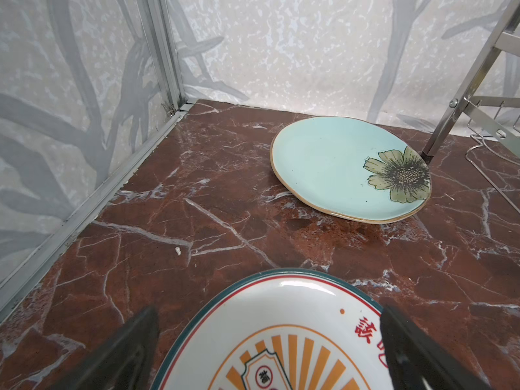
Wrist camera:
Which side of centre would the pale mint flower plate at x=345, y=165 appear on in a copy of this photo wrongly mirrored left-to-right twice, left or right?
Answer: Right.
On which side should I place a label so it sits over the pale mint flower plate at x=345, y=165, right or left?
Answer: Right.
